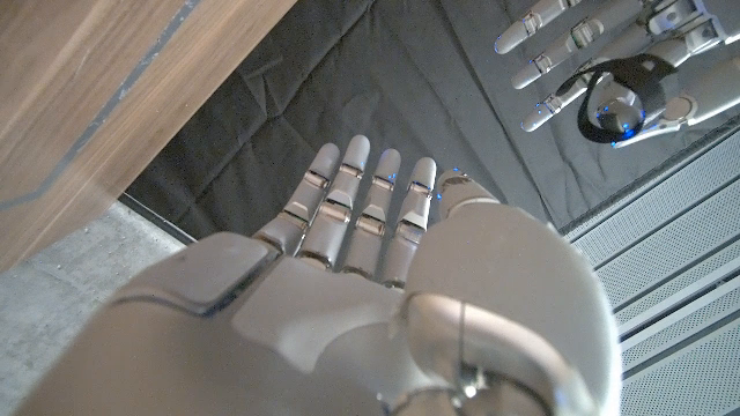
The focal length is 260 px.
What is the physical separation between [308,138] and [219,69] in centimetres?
20.8

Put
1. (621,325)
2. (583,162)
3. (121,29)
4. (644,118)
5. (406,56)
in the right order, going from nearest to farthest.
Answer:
(644,118) → (121,29) → (406,56) → (583,162) → (621,325)

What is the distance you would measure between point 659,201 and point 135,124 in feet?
6.292

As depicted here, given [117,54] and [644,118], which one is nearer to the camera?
[644,118]

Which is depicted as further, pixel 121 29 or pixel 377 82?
pixel 377 82

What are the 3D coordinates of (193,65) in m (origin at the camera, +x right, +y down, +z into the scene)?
(-0.241, -0.187, 0.342)

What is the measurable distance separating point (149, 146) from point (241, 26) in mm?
267

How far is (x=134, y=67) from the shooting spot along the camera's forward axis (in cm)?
25.2

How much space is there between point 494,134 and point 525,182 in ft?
0.531

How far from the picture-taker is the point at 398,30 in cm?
52.5

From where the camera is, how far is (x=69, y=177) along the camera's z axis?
32.2cm

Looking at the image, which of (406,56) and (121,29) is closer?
(121,29)

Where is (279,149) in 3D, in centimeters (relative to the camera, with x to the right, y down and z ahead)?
(-22.2, -14.5, 59.9)

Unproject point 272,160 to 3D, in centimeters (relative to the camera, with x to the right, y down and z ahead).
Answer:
(-24.1, -12.4, 60.6)

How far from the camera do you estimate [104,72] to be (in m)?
0.227

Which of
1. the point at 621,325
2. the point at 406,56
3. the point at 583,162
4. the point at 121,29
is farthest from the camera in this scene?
the point at 621,325

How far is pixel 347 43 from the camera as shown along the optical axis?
52.6 cm

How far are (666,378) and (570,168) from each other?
2.832ft

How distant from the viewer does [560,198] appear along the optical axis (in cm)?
72.2

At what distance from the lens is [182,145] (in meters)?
0.569

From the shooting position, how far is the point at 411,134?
614 mm

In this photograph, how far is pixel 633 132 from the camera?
16.4cm

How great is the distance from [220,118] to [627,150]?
1.009 metres
